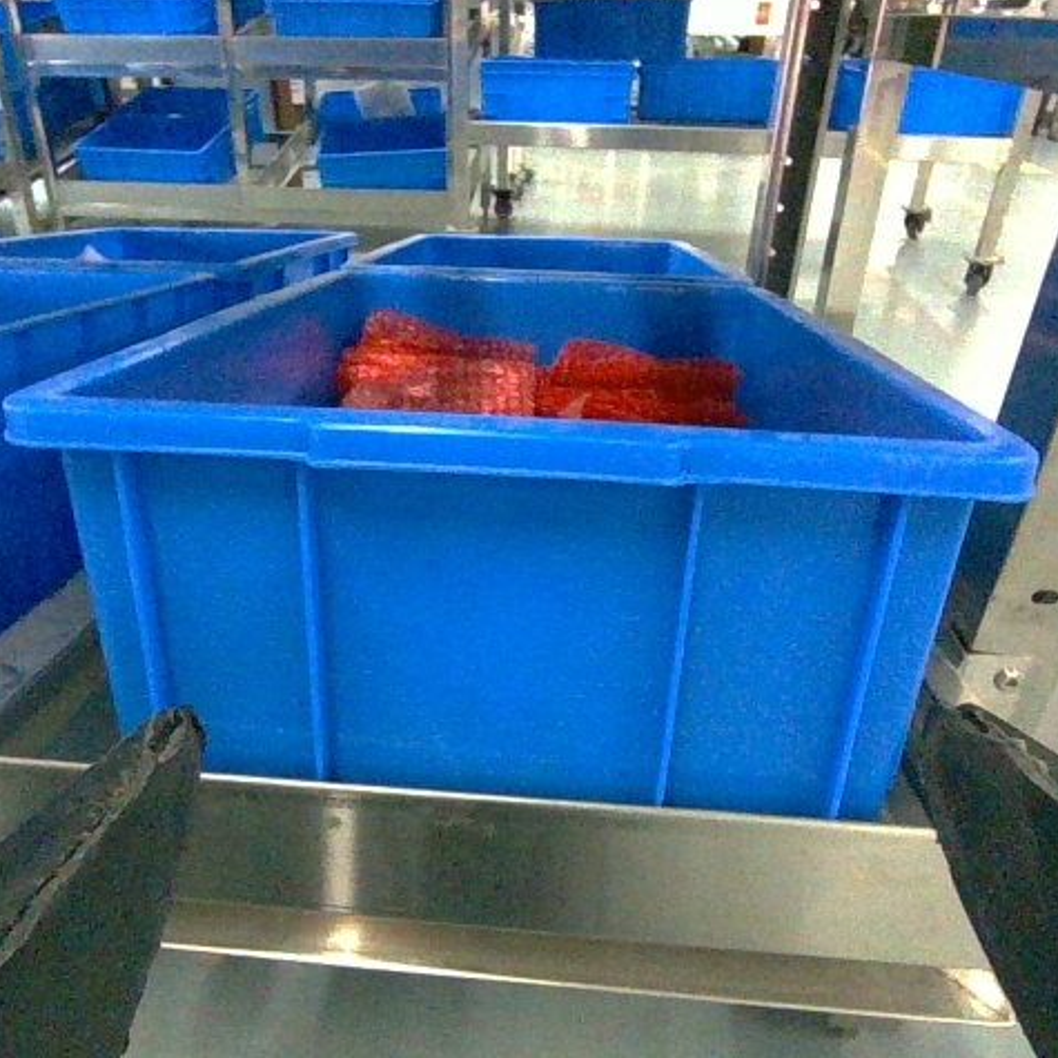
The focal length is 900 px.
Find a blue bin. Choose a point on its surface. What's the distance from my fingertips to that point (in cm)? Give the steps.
Where the fingertips would meet: at (554, 743), depth ≈ 10.1 cm
Blue bin: at (448, 602), depth ≈ 33.1 cm
Forward = object depth − fingertip depth = 33.1 − 10.1 = 23.0 cm
Right of the fingertips ≈ -1.8 cm
Down from the fingertips ≈ 0.0 cm
Total distance = √(forward² + right² + down²) = √(23.0² + (-1.8)² + 0.0²) = 23.1 cm
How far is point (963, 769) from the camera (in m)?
0.09
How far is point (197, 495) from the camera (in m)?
0.33
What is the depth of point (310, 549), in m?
0.32
